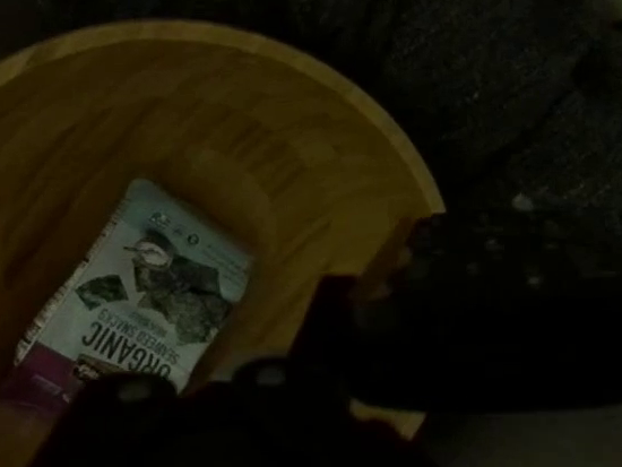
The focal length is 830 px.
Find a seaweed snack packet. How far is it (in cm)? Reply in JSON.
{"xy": [148, 287], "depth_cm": 46.7}
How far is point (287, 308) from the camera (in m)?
0.510
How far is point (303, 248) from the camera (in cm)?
50.4
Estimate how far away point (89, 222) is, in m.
0.475
